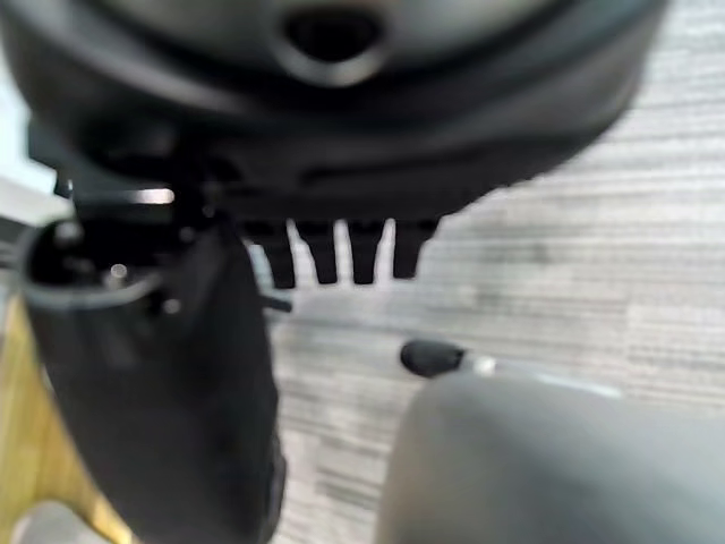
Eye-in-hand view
The range from the camera to point (539,226) is 55.3 cm.
The range from the camera to point (595,304) is 50.7 cm.
The range from the camera to point (440,278) is 60.2 cm.
The range from the camera to point (670,87) is 50.4 cm.
The range from the camera to point (342,315) is 66.7 cm.
The range from the camera to point (684,355) is 45.6 cm.
Point (578,397) has a depth from the camera of 15.8 cm.
